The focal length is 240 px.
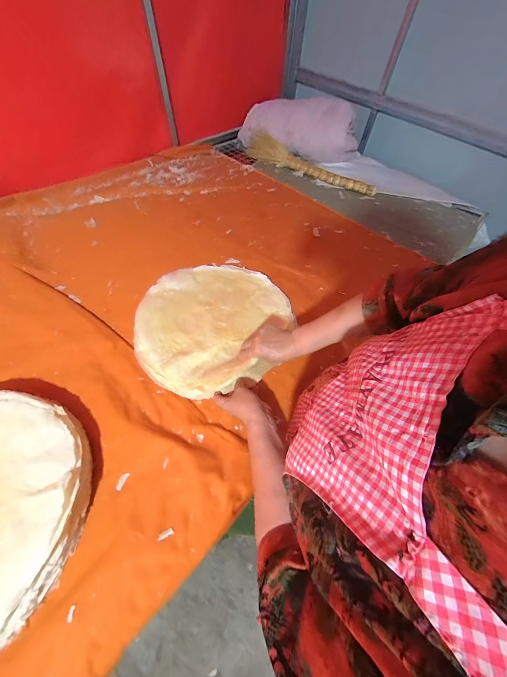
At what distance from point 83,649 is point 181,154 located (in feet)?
4.993

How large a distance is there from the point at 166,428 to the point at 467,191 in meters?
1.481

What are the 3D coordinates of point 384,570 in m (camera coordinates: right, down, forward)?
(0.085, 0.150, 0.157)

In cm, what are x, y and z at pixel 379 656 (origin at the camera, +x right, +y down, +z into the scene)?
(8.0, 20.1, 15.4)

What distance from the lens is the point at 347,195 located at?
3.369ft

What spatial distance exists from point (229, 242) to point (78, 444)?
0.699m

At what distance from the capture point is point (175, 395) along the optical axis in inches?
20.81

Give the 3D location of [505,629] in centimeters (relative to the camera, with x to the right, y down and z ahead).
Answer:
(11.7, 13.6, 11.3)

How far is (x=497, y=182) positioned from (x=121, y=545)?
1600mm

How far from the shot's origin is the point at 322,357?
0.605 meters

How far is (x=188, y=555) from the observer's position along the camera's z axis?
1.274ft

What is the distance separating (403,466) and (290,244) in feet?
2.537

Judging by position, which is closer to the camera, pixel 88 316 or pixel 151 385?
pixel 151 385

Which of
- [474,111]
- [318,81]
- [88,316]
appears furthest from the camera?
[318,81]

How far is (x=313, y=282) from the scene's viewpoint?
2.406ft

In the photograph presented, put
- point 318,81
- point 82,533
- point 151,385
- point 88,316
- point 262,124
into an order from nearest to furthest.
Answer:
point 82,533 → point 151,385 → point 88,316 → point 262,124 → point 318,81

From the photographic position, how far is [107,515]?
0.405 m

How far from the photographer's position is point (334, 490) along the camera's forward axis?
22.6 cm

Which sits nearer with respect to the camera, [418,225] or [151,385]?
[151,385]

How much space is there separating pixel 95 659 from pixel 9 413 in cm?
38.3

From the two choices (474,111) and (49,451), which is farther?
(474,111)

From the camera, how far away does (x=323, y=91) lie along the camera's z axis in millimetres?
1258

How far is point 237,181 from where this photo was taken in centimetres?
104.0
